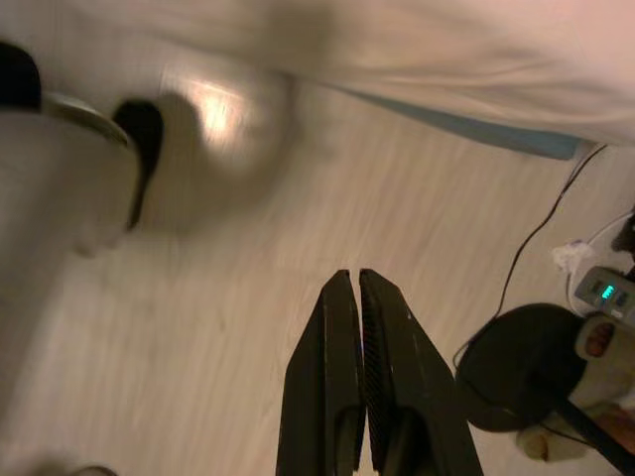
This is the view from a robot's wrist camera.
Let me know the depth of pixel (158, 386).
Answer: about 0.679m
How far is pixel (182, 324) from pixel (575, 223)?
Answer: about 0.802m
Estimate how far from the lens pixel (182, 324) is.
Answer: about 0.666m
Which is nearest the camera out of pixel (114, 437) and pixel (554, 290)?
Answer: pixel (114, 437)
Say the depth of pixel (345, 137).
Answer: about 0.628m
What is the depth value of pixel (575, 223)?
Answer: about 0.834m
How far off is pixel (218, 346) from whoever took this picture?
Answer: about 0.697m
